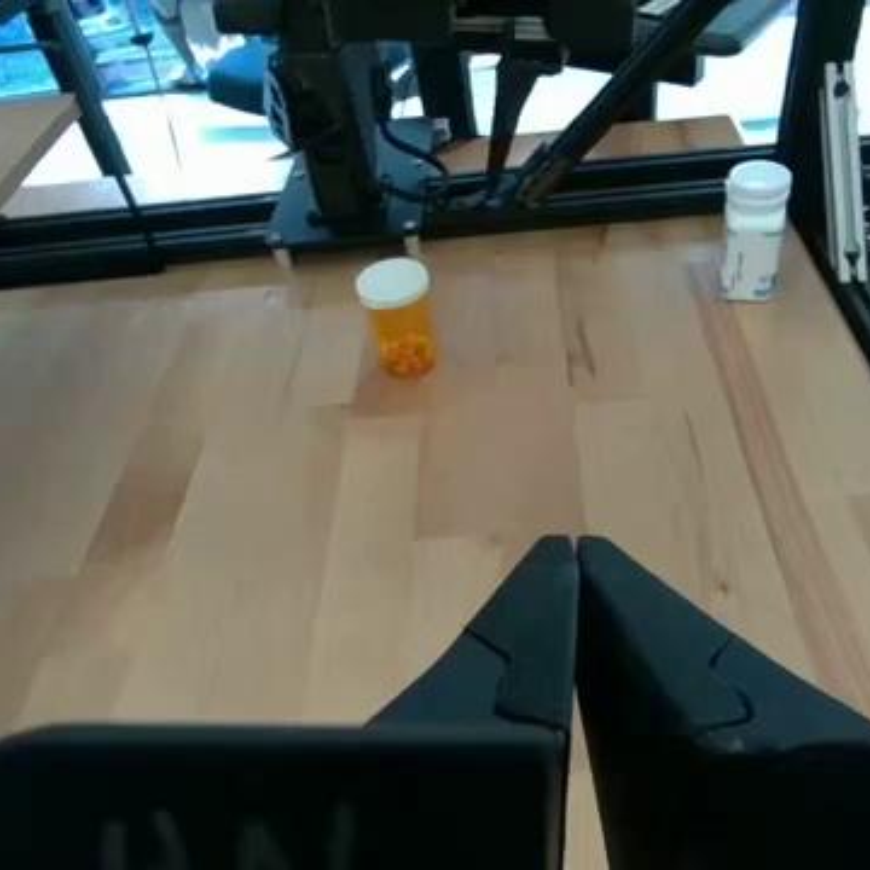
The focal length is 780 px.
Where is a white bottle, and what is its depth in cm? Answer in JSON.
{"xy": [762, 180], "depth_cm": 50.1}
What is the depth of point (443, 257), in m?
0.62
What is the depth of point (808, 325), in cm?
52.5
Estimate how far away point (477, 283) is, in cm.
59.4
